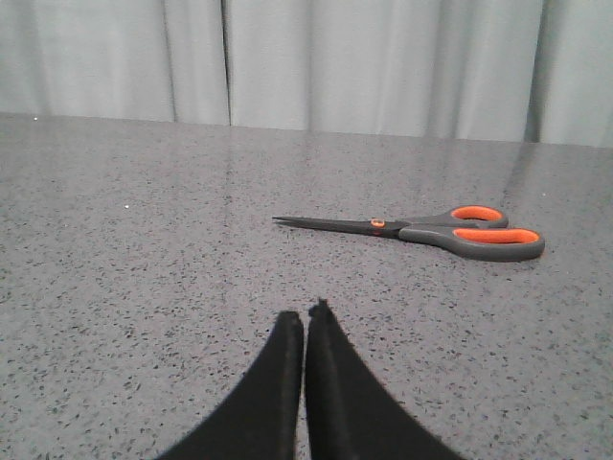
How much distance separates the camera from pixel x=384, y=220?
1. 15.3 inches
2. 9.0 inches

1

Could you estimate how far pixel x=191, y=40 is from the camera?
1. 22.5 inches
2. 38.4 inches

1

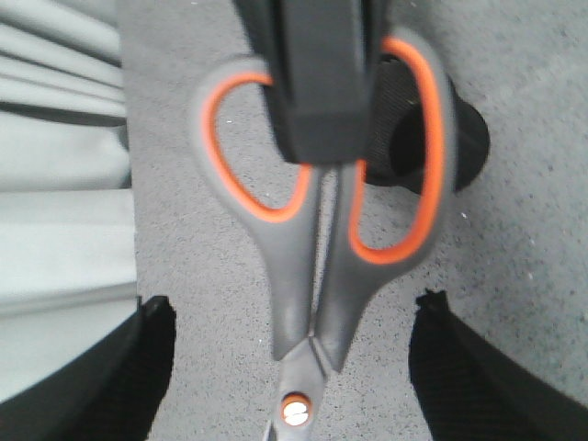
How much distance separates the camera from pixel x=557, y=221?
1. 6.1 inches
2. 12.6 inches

2

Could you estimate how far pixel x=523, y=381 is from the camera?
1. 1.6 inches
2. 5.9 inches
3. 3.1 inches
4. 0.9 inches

3

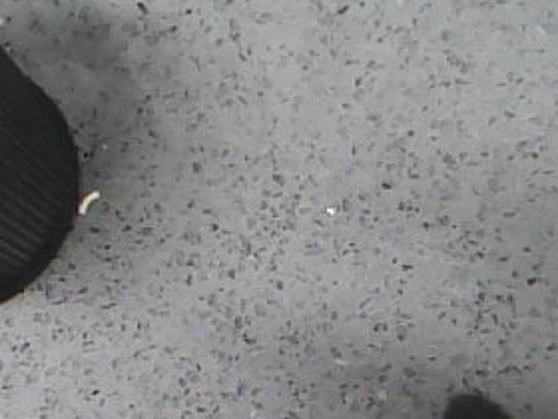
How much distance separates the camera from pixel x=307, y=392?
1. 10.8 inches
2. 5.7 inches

1

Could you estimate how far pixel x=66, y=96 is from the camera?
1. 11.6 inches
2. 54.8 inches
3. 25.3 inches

1

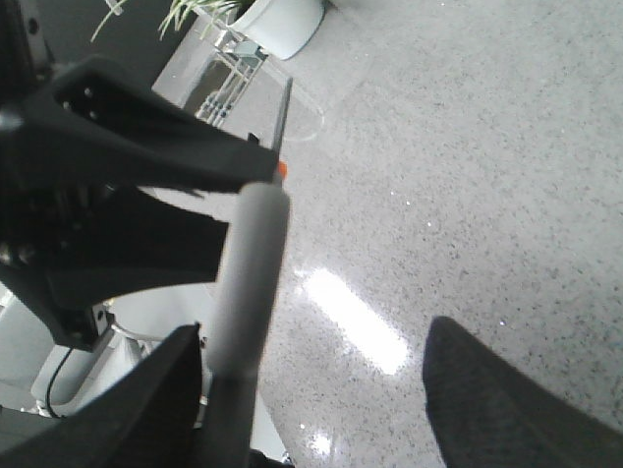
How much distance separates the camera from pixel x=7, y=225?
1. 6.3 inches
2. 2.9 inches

1

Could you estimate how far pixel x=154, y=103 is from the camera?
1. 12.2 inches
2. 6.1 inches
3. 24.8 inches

2

